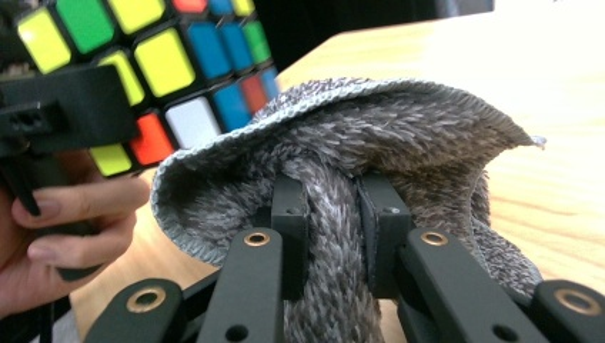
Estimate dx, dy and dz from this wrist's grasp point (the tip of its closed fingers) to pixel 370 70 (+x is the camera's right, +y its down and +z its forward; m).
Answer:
(0.087, -0.147, 0.321)

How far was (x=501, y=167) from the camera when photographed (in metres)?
0.22

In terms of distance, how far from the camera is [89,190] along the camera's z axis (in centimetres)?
15.5

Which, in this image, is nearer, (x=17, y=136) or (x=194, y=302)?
(x=194, y=302)

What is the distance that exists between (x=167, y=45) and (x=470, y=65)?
352mm

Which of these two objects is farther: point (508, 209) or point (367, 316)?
point (508, 209)

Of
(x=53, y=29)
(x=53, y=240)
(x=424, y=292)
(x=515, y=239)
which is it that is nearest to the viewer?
(x=424, y=292)

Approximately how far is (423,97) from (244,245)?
0.196 ft

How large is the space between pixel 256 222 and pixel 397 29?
54.0 centimetres

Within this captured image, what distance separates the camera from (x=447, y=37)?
16.61 inches

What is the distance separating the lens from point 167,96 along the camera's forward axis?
0.300 feet

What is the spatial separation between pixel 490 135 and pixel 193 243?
0.303 ft

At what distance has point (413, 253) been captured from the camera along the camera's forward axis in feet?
0.22

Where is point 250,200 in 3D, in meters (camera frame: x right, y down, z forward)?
(-0.015, 0.009, 0.092)

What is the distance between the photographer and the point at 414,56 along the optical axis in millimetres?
416

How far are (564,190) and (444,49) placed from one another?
0.27m

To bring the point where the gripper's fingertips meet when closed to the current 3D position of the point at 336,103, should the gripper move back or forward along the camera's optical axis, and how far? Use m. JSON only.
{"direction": "back", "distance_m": 0.029}

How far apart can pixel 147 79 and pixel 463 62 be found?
1.192 ft

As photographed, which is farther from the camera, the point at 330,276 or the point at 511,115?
the point at 511,115

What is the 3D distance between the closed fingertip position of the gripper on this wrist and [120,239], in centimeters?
13.4

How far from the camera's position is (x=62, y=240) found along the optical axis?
0.509 ft

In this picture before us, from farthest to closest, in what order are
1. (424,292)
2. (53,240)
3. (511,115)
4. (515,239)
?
(511,115) > (515,239) > (53,240) > (424,292)

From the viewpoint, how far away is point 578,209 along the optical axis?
174 mm

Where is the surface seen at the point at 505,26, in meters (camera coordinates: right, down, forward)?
(0.254, -0.180, 0.383)

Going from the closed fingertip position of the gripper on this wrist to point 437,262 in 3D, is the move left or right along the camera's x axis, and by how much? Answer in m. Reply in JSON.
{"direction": "right", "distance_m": 0.018}

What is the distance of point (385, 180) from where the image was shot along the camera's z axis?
3.41 inches

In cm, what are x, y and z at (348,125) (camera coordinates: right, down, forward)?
(1.2, -1.2, 8.2)
